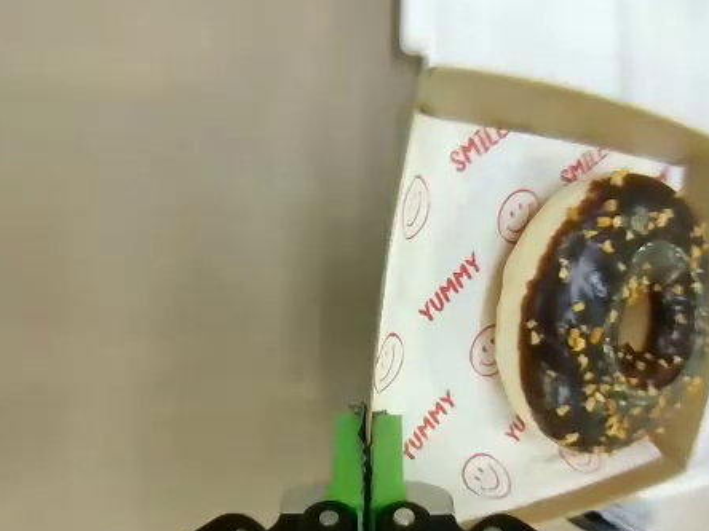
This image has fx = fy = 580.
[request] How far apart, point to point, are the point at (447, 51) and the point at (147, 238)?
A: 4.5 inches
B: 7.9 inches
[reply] B
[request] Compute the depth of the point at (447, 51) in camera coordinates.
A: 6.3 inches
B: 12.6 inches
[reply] B
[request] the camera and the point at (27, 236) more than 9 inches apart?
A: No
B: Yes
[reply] B
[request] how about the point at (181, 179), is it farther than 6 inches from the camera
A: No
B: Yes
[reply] B
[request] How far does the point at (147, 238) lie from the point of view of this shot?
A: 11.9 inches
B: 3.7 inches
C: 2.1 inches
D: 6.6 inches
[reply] A
